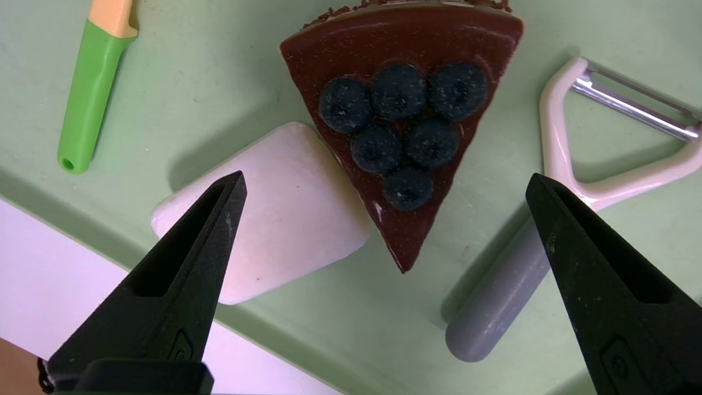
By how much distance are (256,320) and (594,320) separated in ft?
0.574

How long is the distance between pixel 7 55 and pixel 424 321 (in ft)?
0.772

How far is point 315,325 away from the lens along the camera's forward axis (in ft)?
0.686

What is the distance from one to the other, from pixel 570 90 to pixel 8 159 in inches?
10.48

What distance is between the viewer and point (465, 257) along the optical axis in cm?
17.8

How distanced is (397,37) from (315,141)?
0.184 ft

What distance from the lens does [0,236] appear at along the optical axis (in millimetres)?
215

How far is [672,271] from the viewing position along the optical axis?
6.54 inches

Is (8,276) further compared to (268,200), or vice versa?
(8,276)

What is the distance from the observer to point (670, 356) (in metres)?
0.062

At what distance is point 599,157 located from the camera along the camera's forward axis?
5.90 inches

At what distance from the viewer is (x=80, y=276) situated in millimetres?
220

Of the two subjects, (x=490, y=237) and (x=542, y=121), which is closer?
(x=542, y=121)

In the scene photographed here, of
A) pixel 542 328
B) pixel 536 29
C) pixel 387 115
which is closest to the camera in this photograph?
pixel 387 115

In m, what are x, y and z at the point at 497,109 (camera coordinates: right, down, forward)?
(0.059, -0.035, 0.148)

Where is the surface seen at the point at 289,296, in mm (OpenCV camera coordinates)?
(-34, 54, 203)

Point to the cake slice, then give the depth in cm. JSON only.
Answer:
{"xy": [407, 40], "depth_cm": 10.1}

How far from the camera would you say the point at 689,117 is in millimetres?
138
